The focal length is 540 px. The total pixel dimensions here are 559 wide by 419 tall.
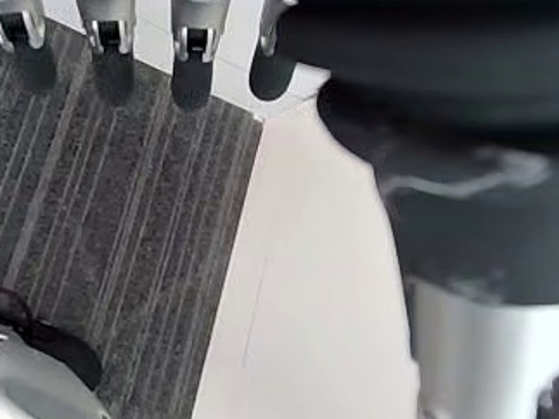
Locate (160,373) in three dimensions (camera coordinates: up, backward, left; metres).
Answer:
(-0.205, -0.666, 0.149)

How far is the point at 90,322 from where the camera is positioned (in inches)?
24.65

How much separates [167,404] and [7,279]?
24.8 centimetres

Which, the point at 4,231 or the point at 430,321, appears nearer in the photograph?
the point at 430,321

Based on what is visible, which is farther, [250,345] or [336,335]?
[250,345]

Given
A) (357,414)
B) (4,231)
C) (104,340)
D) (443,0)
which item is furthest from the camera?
(104,340)

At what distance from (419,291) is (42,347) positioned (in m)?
0.605

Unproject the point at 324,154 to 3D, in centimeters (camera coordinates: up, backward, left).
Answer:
(6.2, -62.4, -5.0)

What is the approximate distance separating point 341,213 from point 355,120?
495 mm

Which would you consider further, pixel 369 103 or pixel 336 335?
pixel 336 335

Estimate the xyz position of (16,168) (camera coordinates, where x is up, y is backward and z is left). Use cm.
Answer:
(4.8, -60.0, 30.6)

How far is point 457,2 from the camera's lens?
0.048 m

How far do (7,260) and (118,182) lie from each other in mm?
161

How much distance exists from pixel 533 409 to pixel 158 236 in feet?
2.107

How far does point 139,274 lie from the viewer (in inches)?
26.12

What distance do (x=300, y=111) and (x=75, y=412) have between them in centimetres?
49.4

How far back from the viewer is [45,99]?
0.624 m

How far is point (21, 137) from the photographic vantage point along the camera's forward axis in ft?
1.988

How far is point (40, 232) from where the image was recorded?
23.90 inches

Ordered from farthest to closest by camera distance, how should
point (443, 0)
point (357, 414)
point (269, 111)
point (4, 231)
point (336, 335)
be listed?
point (269, 111) → point (4, 231) → point (336, 335) → point (357, 414) → point (443, 0)

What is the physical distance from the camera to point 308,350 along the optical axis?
0.524 meters

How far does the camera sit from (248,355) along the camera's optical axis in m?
0.615

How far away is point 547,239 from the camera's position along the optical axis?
54 millimetres
